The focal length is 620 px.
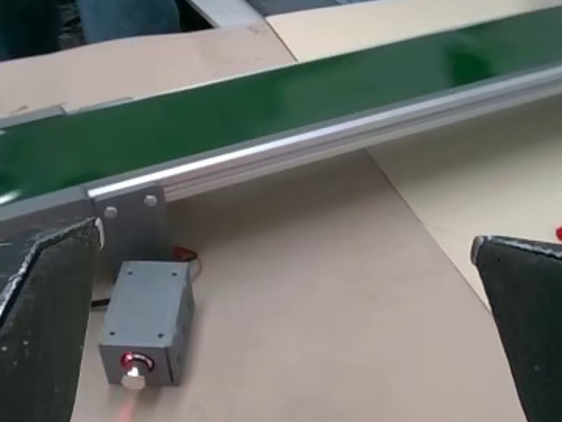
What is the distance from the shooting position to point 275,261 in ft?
1.276

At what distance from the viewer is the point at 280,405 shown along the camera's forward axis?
1.013 feet

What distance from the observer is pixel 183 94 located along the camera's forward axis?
42.1 cm

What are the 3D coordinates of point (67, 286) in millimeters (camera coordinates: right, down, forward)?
(-30, 11, 86)

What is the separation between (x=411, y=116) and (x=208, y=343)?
0.195 meters

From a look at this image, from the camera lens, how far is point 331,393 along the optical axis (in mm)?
315

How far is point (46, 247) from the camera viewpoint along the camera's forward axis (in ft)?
0.262

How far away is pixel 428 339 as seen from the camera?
341 millimetres

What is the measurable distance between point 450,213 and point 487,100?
0.082 meters

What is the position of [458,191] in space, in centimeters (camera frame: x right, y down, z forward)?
(12.5, -1.4, 44.6)

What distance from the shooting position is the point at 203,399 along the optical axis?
0.310m

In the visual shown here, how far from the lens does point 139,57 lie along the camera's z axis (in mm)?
628

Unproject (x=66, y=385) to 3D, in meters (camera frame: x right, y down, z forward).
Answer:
(-0.030, 0.024, 0.084)

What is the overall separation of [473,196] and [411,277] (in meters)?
0.099

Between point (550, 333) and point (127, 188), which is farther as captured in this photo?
point (127, 188)

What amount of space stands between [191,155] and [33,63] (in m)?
0.342

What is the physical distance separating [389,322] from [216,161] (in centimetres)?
13.5

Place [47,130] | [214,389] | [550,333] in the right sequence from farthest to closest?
[47,130], [214,389], [550,333]

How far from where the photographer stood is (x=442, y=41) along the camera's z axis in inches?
18.91

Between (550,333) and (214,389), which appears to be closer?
(550,333)

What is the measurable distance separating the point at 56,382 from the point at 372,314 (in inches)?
11.41

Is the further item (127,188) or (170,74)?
(170,74)

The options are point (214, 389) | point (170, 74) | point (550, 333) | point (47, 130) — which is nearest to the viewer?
point (550, 333)
